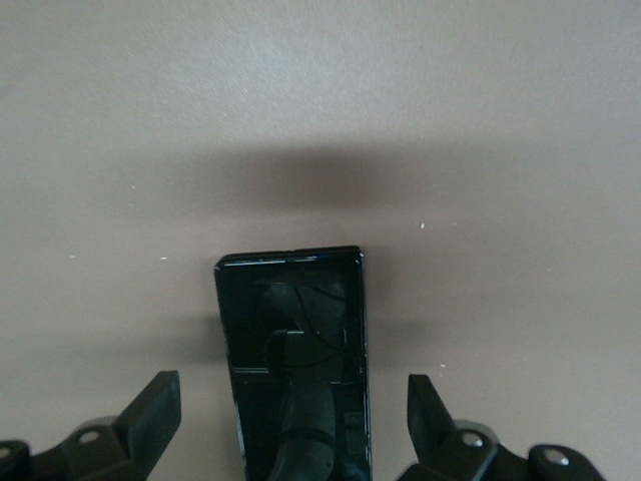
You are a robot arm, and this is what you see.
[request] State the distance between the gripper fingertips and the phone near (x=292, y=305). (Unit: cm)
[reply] 3.6 centimeters
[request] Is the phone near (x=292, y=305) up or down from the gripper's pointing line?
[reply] up
